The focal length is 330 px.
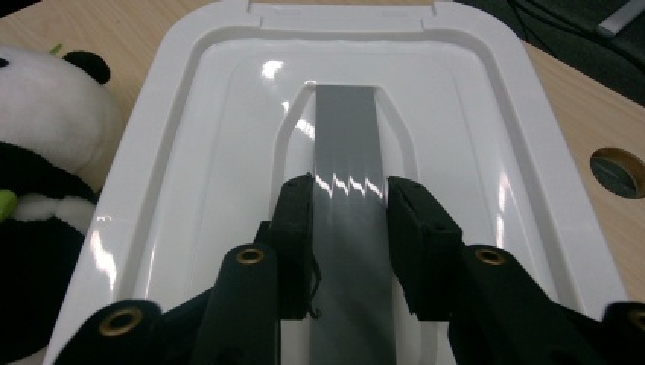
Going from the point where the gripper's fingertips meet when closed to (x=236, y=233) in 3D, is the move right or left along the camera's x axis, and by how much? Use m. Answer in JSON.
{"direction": "left", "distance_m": 0.050}

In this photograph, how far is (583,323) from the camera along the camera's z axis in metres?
0.066

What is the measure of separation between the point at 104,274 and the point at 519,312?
13.7 cm

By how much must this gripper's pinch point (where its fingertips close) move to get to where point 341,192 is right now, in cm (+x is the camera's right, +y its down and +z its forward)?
(-0.1, -0.2, 2.1)

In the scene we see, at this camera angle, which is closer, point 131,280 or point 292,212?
point 292,212

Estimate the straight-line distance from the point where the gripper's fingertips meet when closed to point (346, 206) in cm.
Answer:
1.6

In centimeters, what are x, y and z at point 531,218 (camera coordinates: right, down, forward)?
(10.6, 1.8, 16.6)

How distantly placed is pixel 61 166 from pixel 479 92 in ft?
0.859

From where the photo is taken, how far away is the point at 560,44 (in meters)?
1.253

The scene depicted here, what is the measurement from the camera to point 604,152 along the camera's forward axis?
28.8cm

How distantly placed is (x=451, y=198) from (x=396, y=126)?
5.1 cm

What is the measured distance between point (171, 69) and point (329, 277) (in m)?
0.167

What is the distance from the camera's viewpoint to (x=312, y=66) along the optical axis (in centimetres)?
21.3

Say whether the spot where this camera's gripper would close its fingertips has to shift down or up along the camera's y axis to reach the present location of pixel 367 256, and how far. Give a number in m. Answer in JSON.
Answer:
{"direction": "down", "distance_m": 0.018}

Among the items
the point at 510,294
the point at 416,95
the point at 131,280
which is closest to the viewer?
the point at 510,294

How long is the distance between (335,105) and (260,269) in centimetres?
12.1

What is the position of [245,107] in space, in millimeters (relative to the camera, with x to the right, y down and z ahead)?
(-46, -45, 198)

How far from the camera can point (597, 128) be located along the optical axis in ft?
0.967

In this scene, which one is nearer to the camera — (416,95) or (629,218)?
(416,95)

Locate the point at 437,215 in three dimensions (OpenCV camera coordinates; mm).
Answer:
(30, 8, 85)

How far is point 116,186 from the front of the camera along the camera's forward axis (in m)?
0.162

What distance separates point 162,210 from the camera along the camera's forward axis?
16.6 centimetres

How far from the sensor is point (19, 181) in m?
0.165

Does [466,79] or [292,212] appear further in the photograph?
[466,79]

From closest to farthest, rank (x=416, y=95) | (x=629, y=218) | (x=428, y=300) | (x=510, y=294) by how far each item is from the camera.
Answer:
(x=510, y=294) < (x=428, y=300) < (x=416, y=95) < (x=629, y=218)

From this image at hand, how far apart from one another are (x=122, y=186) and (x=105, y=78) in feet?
0.408

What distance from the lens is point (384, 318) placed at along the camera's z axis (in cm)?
9.6
